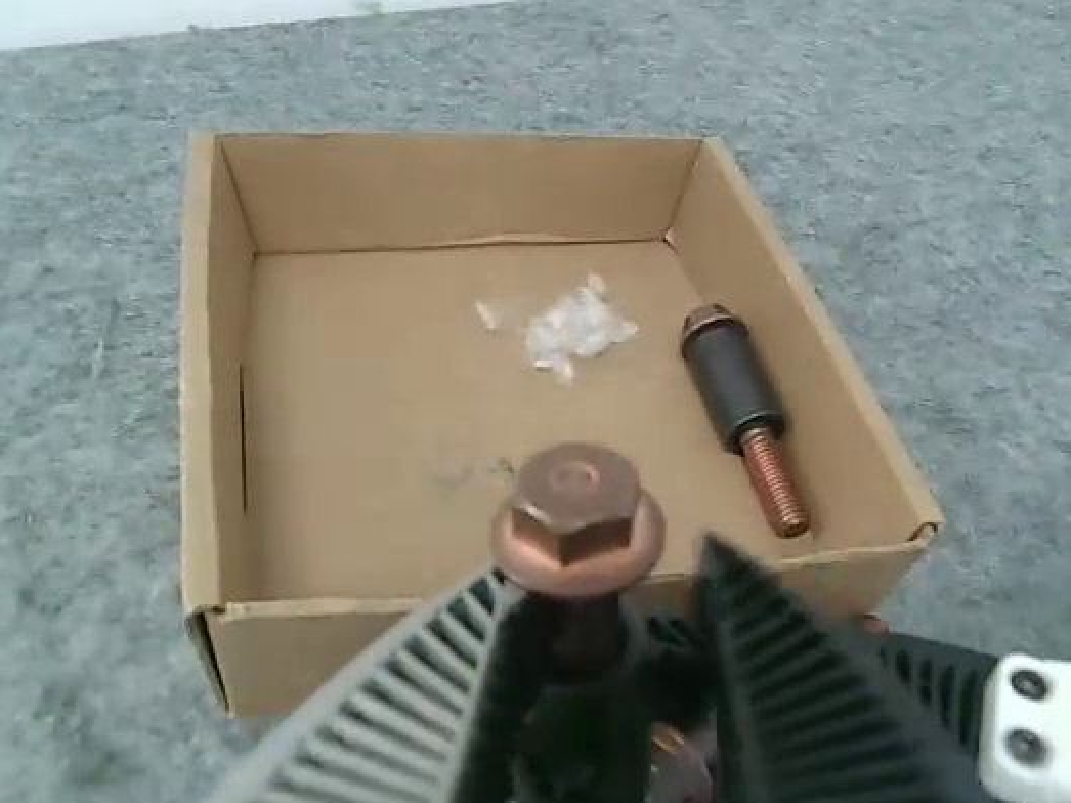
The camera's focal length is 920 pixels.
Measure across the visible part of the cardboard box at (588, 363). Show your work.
Actual size ≈ 15.3 cm
Endpoints: (181, 432), (831, 322)
Apparent size = √((831 − 181)² + (432 − 322)²) = 659 px
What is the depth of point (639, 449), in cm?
25.0
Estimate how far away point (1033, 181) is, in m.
0.379
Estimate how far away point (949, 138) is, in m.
0.396
